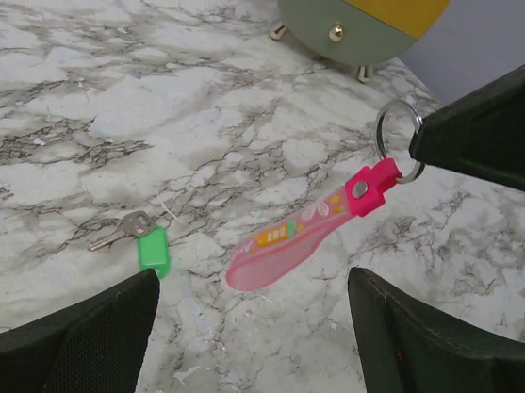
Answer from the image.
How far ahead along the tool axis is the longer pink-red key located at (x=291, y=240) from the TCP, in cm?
2cm
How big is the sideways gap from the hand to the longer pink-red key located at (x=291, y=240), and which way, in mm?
right by 17mm
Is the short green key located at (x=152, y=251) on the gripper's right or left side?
left
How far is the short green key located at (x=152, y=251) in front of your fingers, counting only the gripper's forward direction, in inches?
3in
